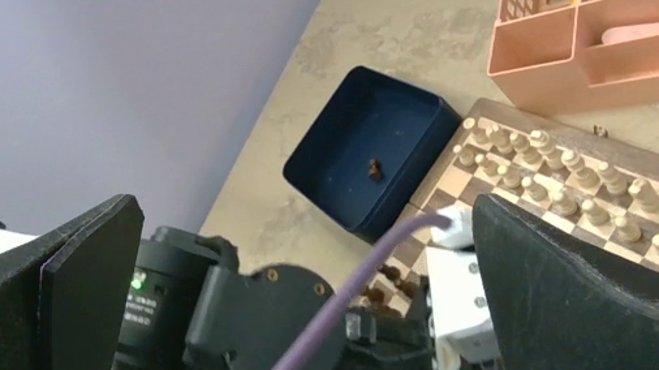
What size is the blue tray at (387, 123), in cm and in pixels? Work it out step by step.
Physical size ≈ 19.7 cm
Edge pixels: (326, 212), (412, 86)
Size in pixels = √((412 - 326)² + (212 - 86)²) = 153 px
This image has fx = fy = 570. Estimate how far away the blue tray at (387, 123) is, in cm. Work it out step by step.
Depth = focal length × physical size / size in pixels = 570 × 19.7 / 153 = 73.4 cm
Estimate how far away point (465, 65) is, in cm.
70.5
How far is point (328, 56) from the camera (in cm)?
91.7
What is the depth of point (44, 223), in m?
0.81
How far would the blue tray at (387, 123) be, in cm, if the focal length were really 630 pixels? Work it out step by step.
Depth = focal length × physical size / size in pixels = 630 × 19.7 / 153 = 81.1 cm
